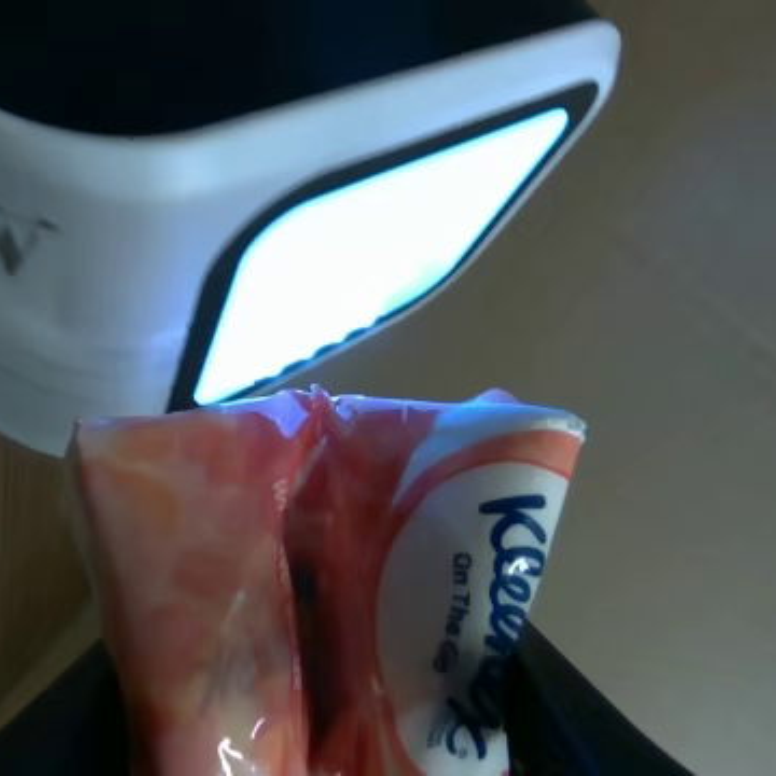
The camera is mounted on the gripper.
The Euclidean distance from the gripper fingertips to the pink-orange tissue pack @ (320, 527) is 0.024 metres.
